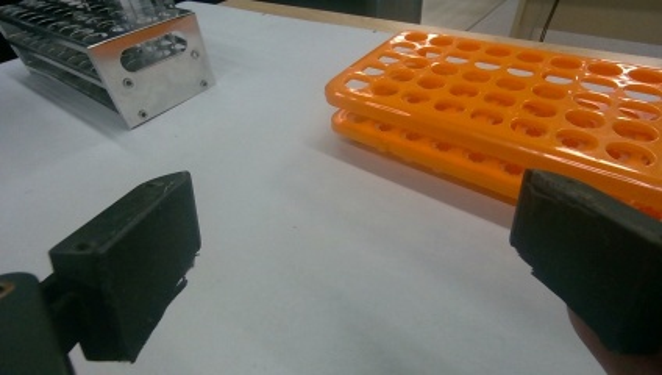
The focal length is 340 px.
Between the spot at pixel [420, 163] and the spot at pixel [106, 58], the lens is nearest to the spot at pixel [420, 163].
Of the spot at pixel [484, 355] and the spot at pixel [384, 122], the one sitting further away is the spot at pixel [384, 122].
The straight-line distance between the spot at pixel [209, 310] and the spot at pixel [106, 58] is 0.23 m.
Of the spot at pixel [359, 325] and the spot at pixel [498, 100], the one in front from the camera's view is the spot at pixel [359, 325].
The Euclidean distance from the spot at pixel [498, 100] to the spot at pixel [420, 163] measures 0.06 m.
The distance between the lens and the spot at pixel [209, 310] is 0.17 m.
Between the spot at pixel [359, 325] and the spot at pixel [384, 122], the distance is 0.13 m.
